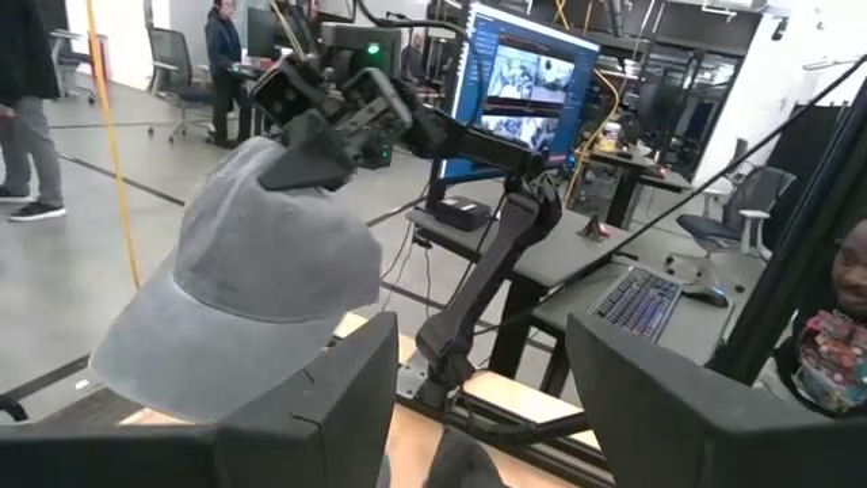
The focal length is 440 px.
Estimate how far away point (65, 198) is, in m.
3.056
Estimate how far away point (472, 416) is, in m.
0.738
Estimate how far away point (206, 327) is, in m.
0.286
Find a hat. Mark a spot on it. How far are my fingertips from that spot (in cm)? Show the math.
Where the fingertips would meet: pixel (477, 325), depth ~ 11.0 cm
Hat: pixel (230, 319), depth ~ 29.3 cm
Ahead = object depth - fingertip depth = 29.3 - 11.0 = 18.3 cm
Right of the fingertips ~ -14.9 cm
Down from the fingertips ~ 2.9 cm
Total distance = sqrt(ahead**2 + right**2 + down**2) = sqrt(18.3**2 + (-14.9)**2 + 2.9**2) = 23.8 cm
